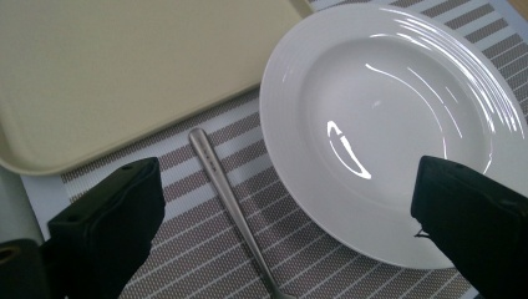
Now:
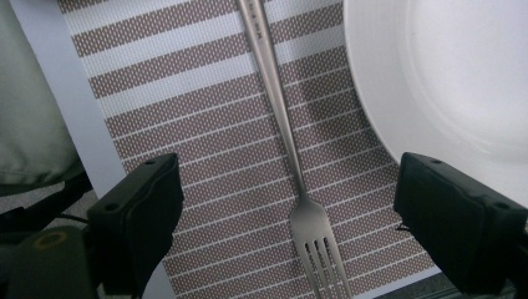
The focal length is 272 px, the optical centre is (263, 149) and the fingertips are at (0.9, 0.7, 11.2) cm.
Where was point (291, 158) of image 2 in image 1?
[258, 258]
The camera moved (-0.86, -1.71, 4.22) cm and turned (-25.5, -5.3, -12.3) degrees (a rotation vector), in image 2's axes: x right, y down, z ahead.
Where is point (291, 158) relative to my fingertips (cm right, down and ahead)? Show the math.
In image 1: (258, 258)
Lens distortion: small
Without the rotation = (258, 258) rotated by (25.5, 5.3, 12.3) degrees = (274, 132)
Shift in y = 132 - 158 = -26 px
Pixels from centre = 132 - 149 = -17 px
Depth = (focal length * move down - pixels from centre * move ahead) / shift = (272 * (-1.71) - (-17) * 4.22) / (-26) = (-465.12 - (-71.74)) / (-26) = -393.38 / (-26) = 15.1 cm
Right of the camera = (x - centre x) * depth / focal length = (291 - 263) * 15.1 / 272 = 1.6 cm
Down from the camera = (y - centre y) * depth / focal length = (158 - 149) * 15.1 / 272 = 0.5 cm
Offset = (right, down, depth) - fingertips = (1.6, 0.5, 15.1) - (0.9, 0.7, 11.2) = (0.7, -0.2, 3.9) cm
Between the fingers? no
